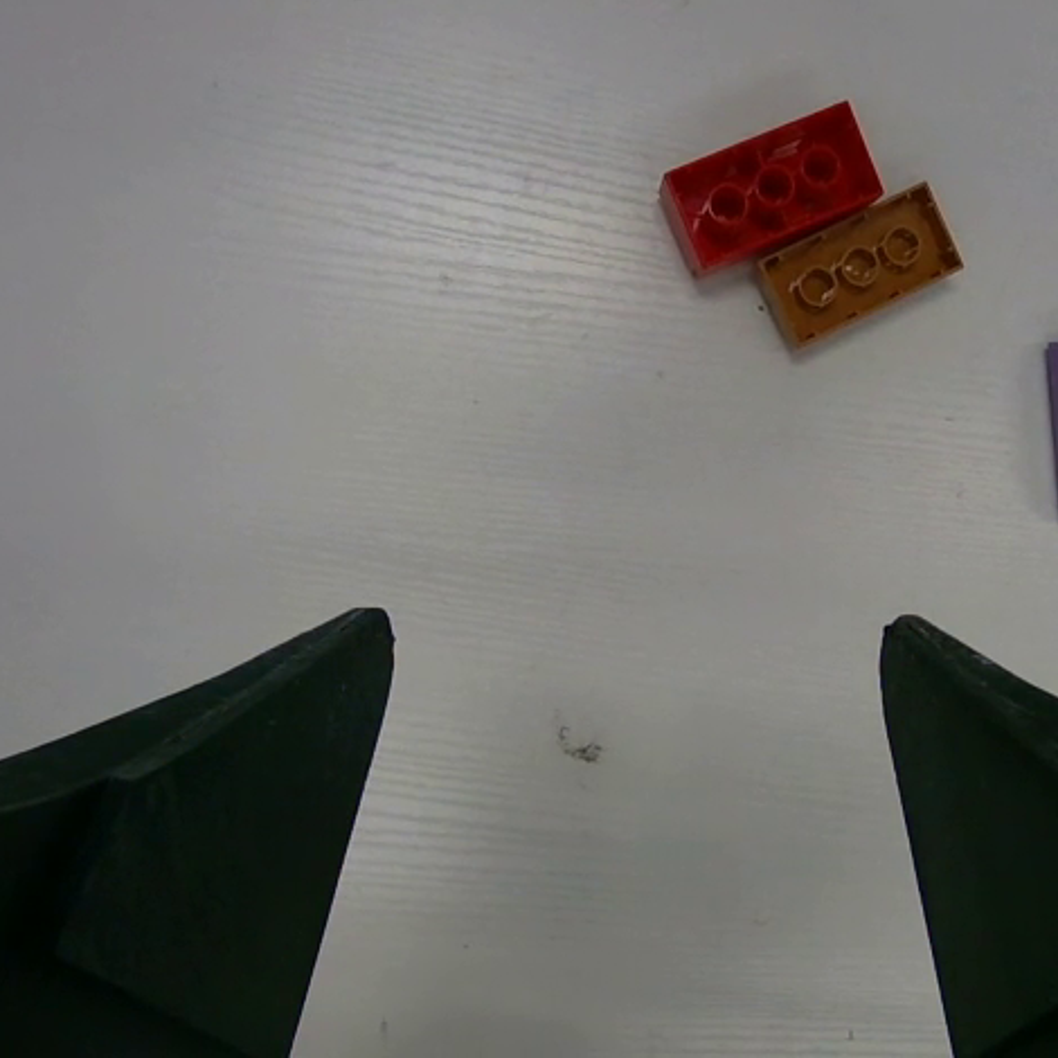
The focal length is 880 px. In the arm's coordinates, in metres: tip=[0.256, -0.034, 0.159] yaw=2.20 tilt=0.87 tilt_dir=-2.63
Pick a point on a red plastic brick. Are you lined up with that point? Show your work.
Red plastic brick: pixel (764, 192)
Going straight down, the gripper lands at: (587, 574)
Gap right in the image ≈ 0.054 m
Gap up in the image ≈ 0.122 m
Image right, in the arm's axes = (cos(yaw), sin(yaw)) = (cos(2.20), sin(2.20)) = (-0.589, 0.808)
Image up, in the arm's axes = (-sin(yaw), cos(yaw)) = (-0.808, -0.589)
Move = gap right × image right + gap up × image up = 0.054 × (-0.589, 0.808) + 0.122 × (-0.808, -0.589) = (-0.130, -0.028) m
Target = tip + move = (0.256, -0.034) + (-0.130, -0.028) = (0.126, -0.062) m
Distance to move = √((-0.130)² + (-0.028)²) = 0.133 m
Lined up (within 0.02 m)? 0.133 ≥ 0.02, so no
